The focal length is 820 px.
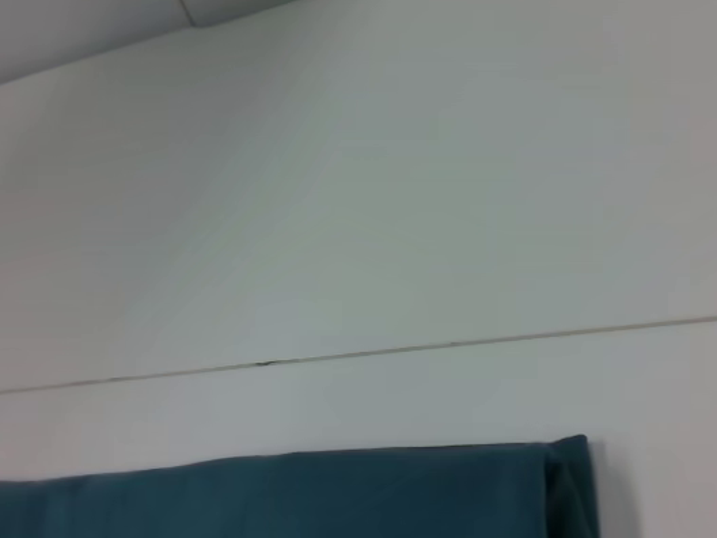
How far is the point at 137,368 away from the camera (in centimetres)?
52.8

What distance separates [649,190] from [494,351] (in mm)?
139

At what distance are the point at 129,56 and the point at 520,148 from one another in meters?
0.654

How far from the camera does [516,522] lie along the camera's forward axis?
12.02 inches

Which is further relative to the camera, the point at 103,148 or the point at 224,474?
the point at 103,148

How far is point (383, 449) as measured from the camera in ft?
1.268

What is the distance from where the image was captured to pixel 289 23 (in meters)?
0.914

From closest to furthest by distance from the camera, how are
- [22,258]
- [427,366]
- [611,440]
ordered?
[611,440]
[427,366]
[22,258]

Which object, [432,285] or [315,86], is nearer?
[432,285]

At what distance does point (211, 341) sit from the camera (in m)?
0.521

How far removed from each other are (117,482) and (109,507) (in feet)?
0.041

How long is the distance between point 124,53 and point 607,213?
0.776 metres

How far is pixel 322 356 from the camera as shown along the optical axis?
0.470 metres

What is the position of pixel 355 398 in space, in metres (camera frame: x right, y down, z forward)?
(-0.002, 0.069, 0.434)

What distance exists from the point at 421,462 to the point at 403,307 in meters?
0.144

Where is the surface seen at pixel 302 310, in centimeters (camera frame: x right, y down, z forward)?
(-3.5, 2.6, 51.0)

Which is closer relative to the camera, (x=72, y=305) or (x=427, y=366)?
(x=427, y=366)

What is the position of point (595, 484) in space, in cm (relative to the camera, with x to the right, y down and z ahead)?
(9.8, 8.9, 34.4)

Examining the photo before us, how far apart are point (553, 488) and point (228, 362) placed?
23.6 cm

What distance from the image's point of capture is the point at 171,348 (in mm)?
530

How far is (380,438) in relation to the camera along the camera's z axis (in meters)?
0.407

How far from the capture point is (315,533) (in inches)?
13.51

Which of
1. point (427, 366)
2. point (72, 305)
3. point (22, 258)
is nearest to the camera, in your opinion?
point (427, 366)
